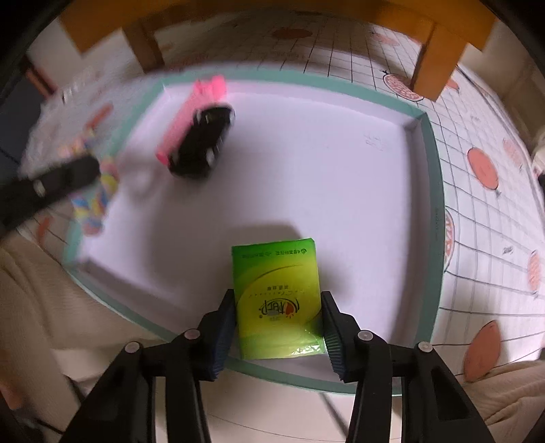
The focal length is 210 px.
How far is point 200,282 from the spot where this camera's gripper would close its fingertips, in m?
0.056

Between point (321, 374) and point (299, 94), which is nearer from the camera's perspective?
point (321, 374)

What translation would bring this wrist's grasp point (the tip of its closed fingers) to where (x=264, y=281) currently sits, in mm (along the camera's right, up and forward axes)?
(-7, 15, -23)

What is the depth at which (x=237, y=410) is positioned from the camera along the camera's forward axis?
116 mm

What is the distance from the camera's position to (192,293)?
137mm

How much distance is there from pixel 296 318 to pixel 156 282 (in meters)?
0.110

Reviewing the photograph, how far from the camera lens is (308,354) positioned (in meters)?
0.098

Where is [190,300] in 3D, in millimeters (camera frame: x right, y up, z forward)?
(-61, -43, 136)

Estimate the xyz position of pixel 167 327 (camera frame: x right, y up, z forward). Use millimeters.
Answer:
(-81, -65, 132)

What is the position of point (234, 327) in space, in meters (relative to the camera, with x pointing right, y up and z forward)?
(-0.022, -0.046, 0.101)

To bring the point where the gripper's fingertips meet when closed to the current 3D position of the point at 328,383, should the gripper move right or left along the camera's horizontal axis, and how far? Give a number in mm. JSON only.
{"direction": "right", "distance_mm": 31}

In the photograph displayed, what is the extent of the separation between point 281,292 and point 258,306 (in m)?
0.014

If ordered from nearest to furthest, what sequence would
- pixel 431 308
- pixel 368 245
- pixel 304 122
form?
pixel 431 308, pixel 368 245, pixel 304 122

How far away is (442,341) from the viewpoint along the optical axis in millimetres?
115

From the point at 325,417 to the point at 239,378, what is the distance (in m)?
0.072

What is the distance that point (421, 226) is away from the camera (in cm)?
13.3

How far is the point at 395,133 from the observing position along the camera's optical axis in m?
0.158

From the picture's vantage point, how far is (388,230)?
13.8cm

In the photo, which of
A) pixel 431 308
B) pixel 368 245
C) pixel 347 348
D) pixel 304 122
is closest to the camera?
pixel 347 348

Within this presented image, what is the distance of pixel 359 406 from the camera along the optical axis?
4.2cm

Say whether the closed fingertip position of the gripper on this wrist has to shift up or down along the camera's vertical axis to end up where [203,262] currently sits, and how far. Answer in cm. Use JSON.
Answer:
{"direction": "up", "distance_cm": 2.1}

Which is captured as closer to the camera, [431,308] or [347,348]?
[347,348]

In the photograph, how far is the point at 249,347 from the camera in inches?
3.90

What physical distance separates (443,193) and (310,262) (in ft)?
0.369

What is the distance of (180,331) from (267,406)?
3.34 inches

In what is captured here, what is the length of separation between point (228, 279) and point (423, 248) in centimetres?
14.3

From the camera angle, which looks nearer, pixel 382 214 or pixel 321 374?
pixel 321 374
